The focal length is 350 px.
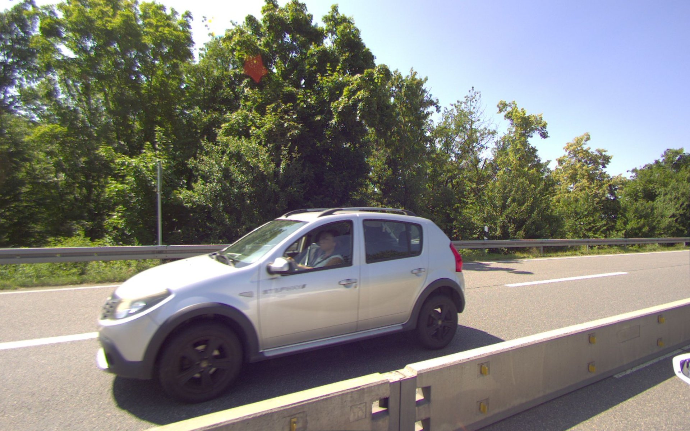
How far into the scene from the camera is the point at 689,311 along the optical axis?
4548 mm

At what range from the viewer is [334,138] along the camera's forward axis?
14565 mm

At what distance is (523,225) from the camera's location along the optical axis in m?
19.9

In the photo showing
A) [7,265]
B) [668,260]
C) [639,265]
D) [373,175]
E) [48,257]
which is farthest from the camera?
[373,175]

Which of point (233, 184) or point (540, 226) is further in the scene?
point (540, 226)

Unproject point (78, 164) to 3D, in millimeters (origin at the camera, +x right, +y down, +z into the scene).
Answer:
(-13658, -2618, 17959)

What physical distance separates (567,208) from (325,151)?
2195 centimetres

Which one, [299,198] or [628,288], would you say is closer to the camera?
[628,288]

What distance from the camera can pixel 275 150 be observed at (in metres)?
15.1

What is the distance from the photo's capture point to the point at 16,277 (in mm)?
7554

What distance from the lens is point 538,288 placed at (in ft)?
25.6

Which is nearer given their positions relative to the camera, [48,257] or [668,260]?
[48,257]

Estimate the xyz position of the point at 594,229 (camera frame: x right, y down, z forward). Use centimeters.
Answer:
(1817, 80, 2607)

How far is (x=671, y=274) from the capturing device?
404 inches

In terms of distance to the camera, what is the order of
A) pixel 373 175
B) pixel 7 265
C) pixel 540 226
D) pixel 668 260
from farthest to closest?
1. pixel 373 175
2. pixel 540 226
3. pixel 668 260
4. pixel 7 265

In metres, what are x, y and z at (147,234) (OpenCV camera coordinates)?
(-7.39, 0.59, 13.05)

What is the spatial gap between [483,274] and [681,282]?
8437 mm

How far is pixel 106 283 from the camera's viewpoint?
746 centimetres

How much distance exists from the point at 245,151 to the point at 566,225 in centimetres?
2550

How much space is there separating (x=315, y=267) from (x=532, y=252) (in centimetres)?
1515

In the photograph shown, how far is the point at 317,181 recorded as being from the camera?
16745 millimetres

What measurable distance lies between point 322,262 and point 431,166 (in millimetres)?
29419

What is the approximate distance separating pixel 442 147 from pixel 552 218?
49.7ft
